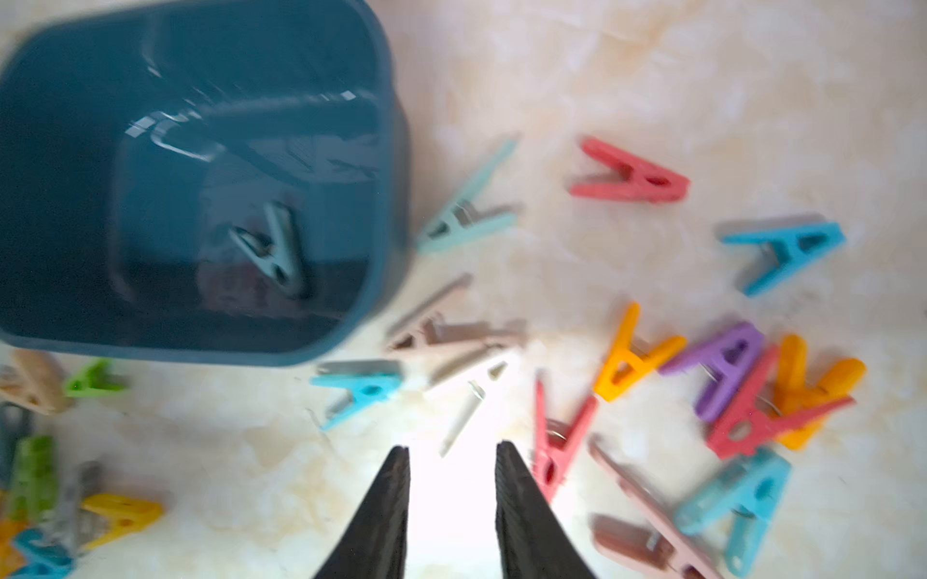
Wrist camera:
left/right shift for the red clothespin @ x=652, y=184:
right 104 mm
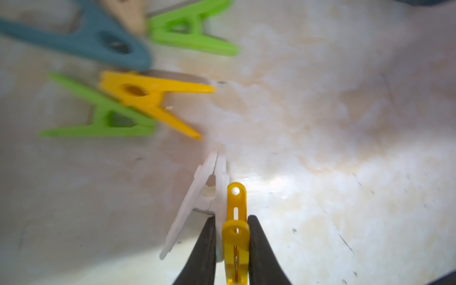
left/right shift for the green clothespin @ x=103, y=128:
left 63 mm
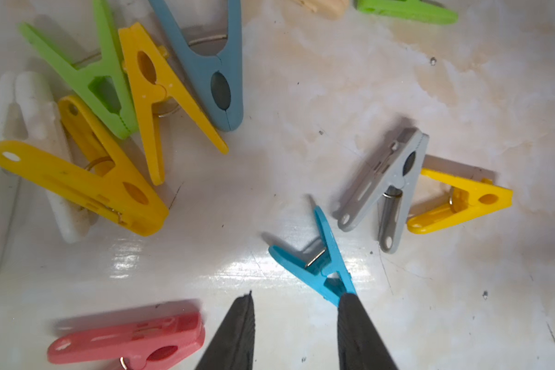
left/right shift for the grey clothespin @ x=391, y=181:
right 46 mm
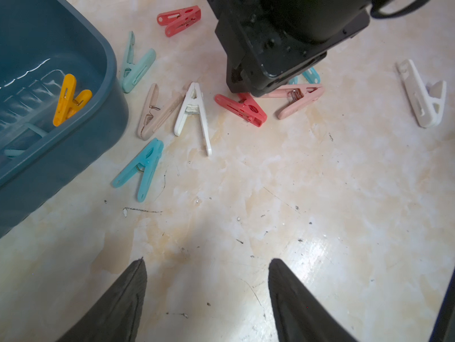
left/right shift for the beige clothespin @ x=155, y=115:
left 50 mm
